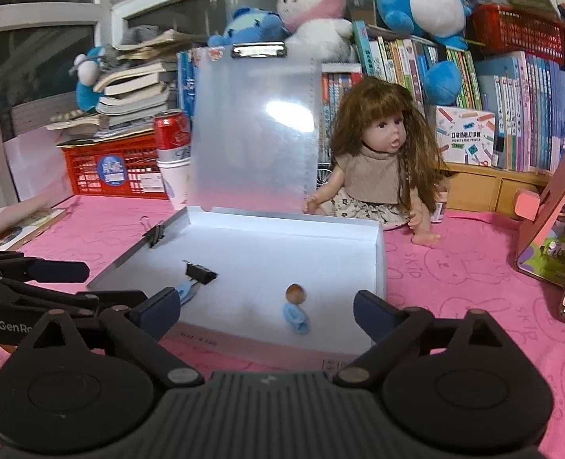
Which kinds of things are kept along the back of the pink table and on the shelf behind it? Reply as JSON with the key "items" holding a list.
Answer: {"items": ["doll", "books", "plush toys", "stack of papers", "red baskets", "red can", "paper cup"]}
Give me the range from the camera to the spot at pixel (300, 87). Measure in millimeters. Roughly is fine. Use a full sentence.
Answer: Measured from the camera, the spot at pixel (300, 87) is 461 mm away.
Measure the point at (295, 294) to the spot at pixel (292, 250), straight line. Measure in millimeters. Roughly is fine. Use a full sentence.
Answer: The point at (295, 294) and the spot at pixel (292, 250) are 100 mm apart.
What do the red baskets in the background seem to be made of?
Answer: Plastic
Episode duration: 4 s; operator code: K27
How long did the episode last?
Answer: 4 s
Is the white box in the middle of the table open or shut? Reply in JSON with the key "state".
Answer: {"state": "open"}
